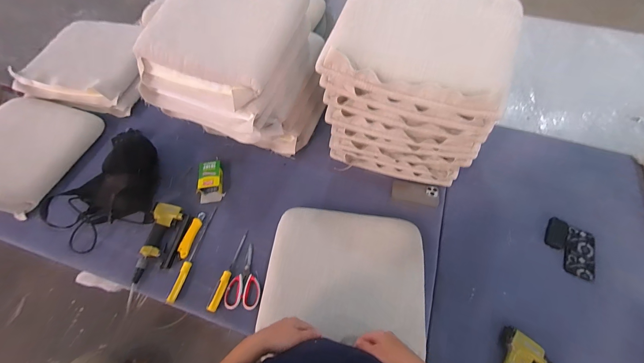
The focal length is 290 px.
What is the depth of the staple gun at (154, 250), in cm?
92.3
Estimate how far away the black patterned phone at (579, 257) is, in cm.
91.9
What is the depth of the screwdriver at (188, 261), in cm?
91.1
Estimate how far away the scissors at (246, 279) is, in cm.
88.5
